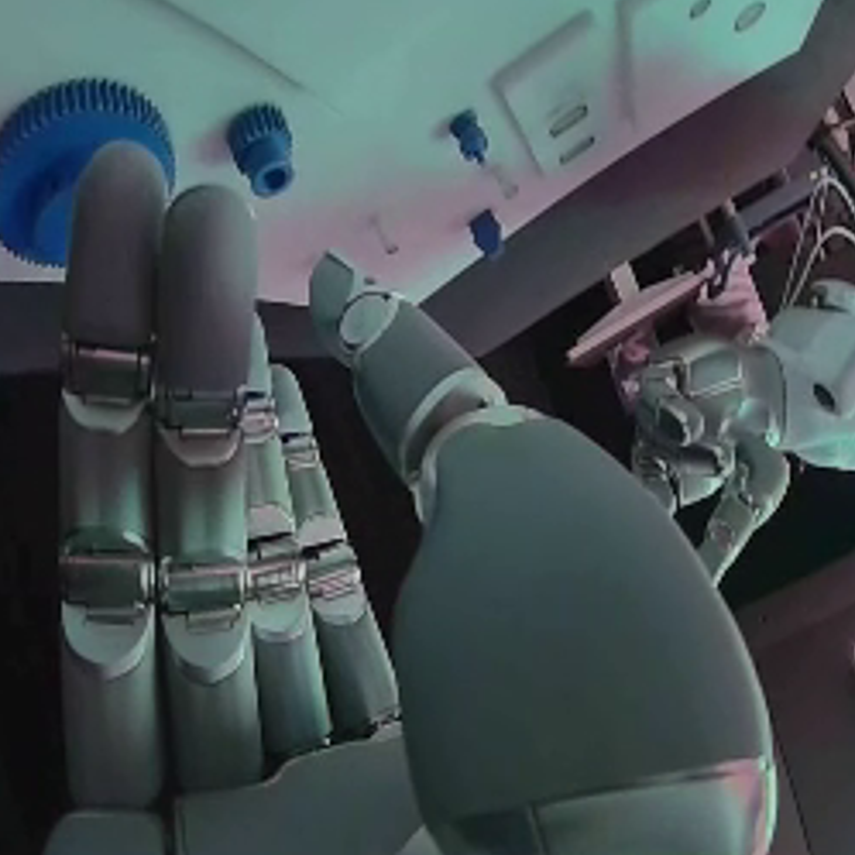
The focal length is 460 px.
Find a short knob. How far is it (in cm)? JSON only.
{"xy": [262, 149], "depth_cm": 14.1}
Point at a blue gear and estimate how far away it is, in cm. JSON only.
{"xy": [73, 163], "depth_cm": 10.1}
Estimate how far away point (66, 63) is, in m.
0.088
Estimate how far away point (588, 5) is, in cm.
15.4
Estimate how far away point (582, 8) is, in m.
0.155
